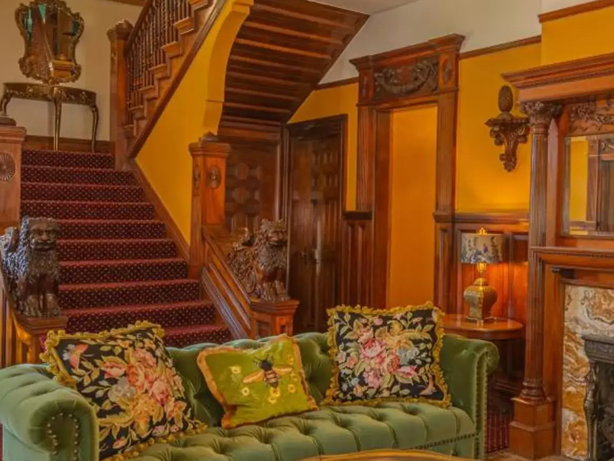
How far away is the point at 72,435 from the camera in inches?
115

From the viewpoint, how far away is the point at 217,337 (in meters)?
5.68

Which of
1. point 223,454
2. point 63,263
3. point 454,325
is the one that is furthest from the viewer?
point 63,263

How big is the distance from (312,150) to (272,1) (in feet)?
5.19

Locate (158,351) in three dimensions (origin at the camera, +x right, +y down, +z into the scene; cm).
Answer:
(-59, 52, 351)

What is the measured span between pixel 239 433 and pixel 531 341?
1.90m

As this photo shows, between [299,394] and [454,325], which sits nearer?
[299,394]

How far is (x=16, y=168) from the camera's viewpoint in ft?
19.5

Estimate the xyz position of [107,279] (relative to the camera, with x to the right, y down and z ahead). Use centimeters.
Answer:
(-137, 36, 610)

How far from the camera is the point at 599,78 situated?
392 cm

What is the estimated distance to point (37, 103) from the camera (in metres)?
8.83

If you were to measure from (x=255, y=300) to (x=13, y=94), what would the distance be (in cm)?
437

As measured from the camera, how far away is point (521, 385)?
17.1ft

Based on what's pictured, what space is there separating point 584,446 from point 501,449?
59cm

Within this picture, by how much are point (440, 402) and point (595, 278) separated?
1150mm

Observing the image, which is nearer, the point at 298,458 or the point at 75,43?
the point at 298,458

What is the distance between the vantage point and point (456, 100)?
5.72m

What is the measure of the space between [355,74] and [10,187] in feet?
9.26

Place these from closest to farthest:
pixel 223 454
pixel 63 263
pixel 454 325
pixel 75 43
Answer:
pixel 223 454
pixel 454 325
pixel 63 263
pixel 75 43

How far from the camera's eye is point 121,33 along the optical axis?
7867 millimetres

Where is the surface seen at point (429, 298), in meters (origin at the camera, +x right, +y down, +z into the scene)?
(1.05, 0.58, 6.48)

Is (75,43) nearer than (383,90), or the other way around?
(383,90)

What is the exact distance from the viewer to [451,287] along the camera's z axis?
576 cm
